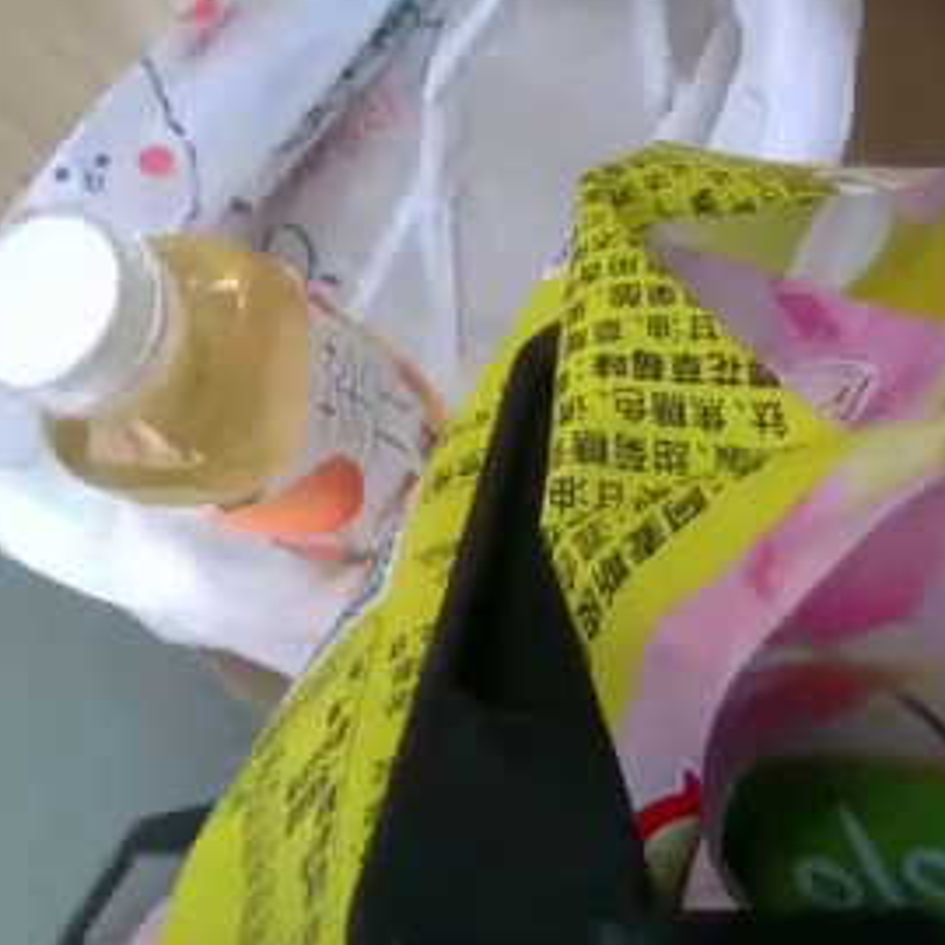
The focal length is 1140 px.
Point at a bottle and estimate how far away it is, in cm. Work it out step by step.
Pixel: (232, 404)
Edge pixels: (154, 502), (240, 247)
Size in the image = sqrt((240 - 154)**2 + (502 - 247)**2) = 269 px
Real size ~ 6.3 cm
Depth = focal length * real size / size in the image = 1140 * 6.3 / 269 = 26.7 cm
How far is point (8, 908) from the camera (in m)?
1.156
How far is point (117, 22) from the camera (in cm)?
47.7
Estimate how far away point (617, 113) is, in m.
0.393
